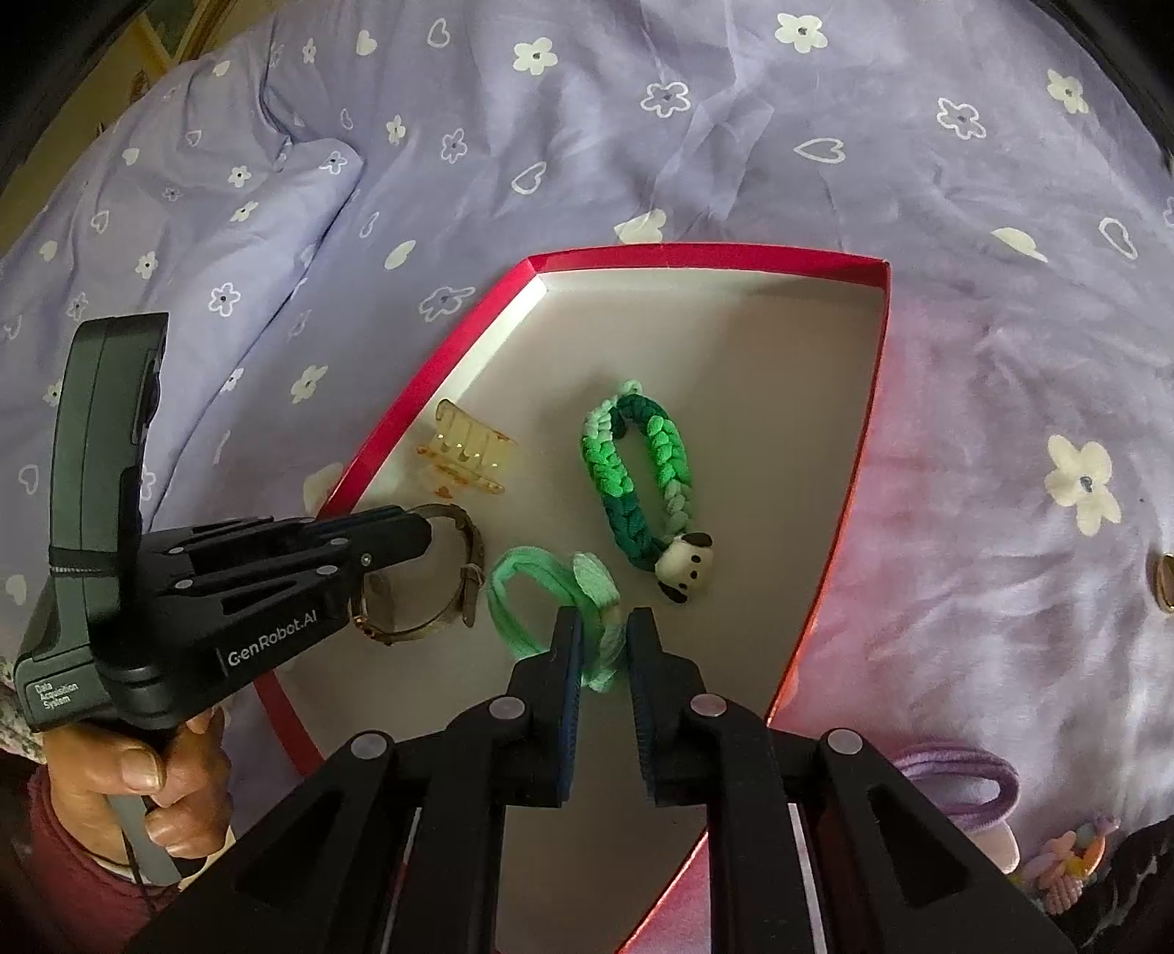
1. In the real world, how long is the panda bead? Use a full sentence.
Judging from the image, the panda bead is about 22 mm long.
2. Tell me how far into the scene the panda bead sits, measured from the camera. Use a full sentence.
The camera sees the panda bead at a depth of 126 mm.
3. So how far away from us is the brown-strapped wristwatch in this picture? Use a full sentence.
The brown-strapped wristwatch has a depth from the camera of 161 mm.
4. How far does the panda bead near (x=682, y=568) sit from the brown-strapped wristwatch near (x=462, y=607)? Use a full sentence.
The 3D distance between the brown-strapped wristwatch near (x=462, y=607) and the panda bead near (x=682, y=568) comes to 85 mm.
